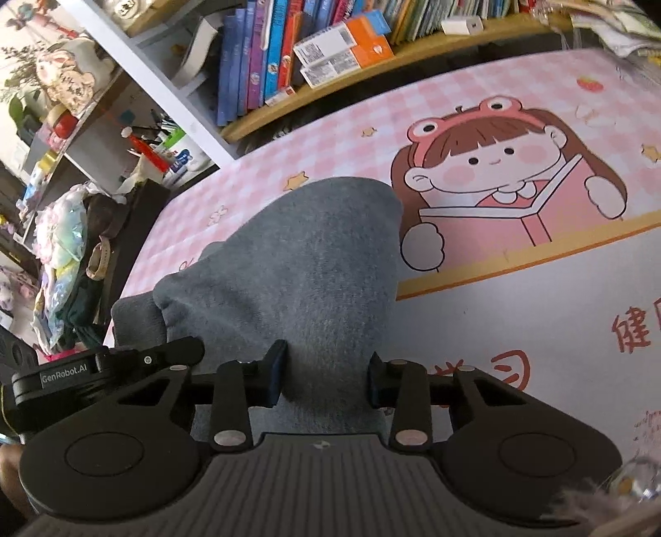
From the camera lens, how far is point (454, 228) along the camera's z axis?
217mm

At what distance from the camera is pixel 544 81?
24.5 cm

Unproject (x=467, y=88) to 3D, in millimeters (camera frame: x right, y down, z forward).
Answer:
(188, -237, 306)

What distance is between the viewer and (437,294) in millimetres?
197

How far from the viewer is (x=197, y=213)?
1.598 ft

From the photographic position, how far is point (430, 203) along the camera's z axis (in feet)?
0.794

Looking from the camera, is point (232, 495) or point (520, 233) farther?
point (520, 233)

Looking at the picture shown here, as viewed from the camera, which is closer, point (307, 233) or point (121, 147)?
point (307, 233)

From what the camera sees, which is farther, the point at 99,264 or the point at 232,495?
the point at 99,264

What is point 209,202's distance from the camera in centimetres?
48.3

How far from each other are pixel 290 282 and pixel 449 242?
131 mm

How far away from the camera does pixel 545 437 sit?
0.155 feet

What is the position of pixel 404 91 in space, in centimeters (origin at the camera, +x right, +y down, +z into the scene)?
(12.1, -26.2, 37.3)

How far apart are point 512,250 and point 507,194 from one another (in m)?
0.055

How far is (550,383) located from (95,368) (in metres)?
0.255

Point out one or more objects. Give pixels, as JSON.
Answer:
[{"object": "grey garment", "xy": [306, 264]}]

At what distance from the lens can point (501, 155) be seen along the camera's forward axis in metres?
0.227

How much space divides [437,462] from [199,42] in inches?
22.58
